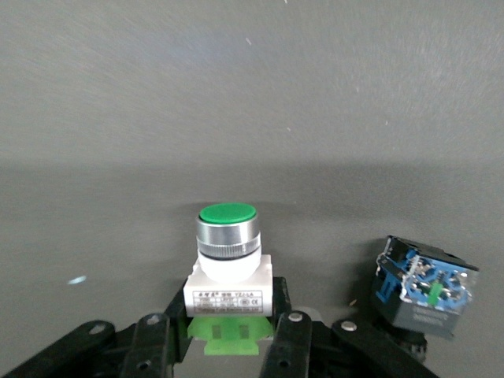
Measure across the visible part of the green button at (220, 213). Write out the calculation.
True size ≈ 2.5 cm
Opposite edges: (199, 215), (256, 212)
Size in pixels = √((256 - 199)² + (215 - 212)²) = 57 px
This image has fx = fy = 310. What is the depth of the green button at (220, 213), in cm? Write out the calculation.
Depth = focal length · true size / size in pixels = 310 · 2.5 / 57 = 13.6 cm
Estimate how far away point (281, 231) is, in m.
0.167
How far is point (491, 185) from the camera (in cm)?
16.5
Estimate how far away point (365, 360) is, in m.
0.093
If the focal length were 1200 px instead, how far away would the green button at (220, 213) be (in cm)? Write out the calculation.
Depth = focal length · true size / size in pixels = 1200 · 2.5 / 57 = 52.6 cm
